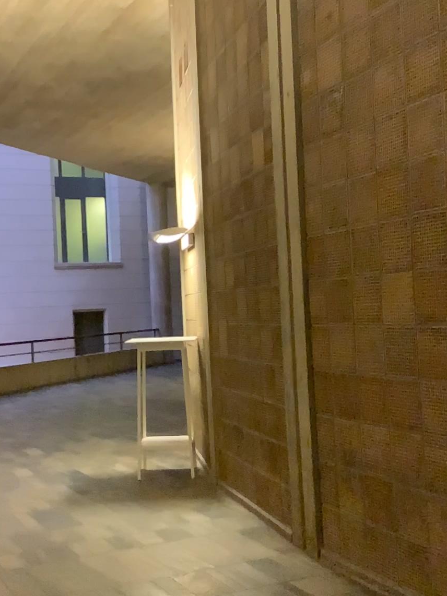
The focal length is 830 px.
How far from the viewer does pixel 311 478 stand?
4.80 meters

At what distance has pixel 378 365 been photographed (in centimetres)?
416

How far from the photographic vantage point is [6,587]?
4274 mm

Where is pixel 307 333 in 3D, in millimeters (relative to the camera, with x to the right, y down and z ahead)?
(481, 202, 4793)

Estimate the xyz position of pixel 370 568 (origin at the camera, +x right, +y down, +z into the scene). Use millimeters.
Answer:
(737, 1358, 4240)

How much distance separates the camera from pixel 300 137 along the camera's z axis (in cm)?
486

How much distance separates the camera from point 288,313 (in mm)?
4971

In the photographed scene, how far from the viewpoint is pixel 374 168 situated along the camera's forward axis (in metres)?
4.13

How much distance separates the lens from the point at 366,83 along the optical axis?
4.15 m

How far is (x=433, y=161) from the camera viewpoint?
3700mm

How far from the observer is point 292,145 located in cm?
492
